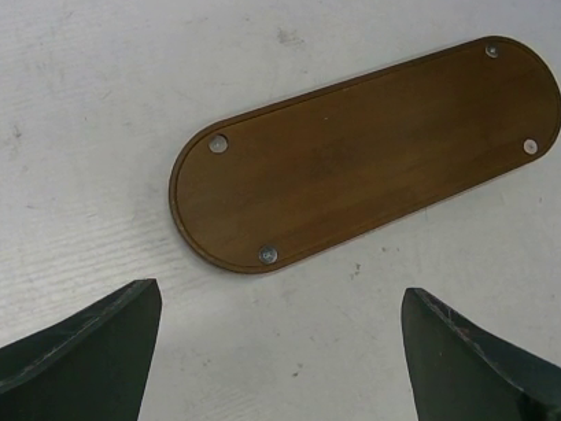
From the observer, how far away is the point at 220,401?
0.339 metres

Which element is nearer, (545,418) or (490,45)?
(545,418)

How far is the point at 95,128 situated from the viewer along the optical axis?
35.1cm

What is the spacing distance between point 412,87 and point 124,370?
0.315 m

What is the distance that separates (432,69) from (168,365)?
27.3cm

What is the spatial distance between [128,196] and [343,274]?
0.153 meters

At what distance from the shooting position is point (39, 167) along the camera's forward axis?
33.9cm

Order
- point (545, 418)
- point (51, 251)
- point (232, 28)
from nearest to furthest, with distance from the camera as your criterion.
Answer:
point (545, 418) < point (51, 251) < point (232, 28)

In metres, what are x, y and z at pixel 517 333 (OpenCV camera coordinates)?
(0.180, 0.093, 0.397)

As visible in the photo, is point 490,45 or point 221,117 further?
point 490,45

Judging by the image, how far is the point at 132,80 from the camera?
36.3 cm

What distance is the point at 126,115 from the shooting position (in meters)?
0.357

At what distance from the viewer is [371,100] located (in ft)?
1.221

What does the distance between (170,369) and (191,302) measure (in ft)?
0.143

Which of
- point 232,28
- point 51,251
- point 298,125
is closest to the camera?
point 51,251

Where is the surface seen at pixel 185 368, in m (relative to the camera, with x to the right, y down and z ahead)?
(-0.059, 0.100, 0.337)

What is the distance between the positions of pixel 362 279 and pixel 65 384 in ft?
0.981

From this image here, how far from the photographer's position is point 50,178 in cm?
33.9

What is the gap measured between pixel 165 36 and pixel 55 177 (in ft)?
0.395

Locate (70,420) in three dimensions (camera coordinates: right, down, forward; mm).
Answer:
(-37, 37, 95)

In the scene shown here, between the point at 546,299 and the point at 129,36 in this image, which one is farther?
the point at 546,299

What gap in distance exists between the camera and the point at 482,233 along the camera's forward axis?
0.405 metres

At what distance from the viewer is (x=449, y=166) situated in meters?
0.378
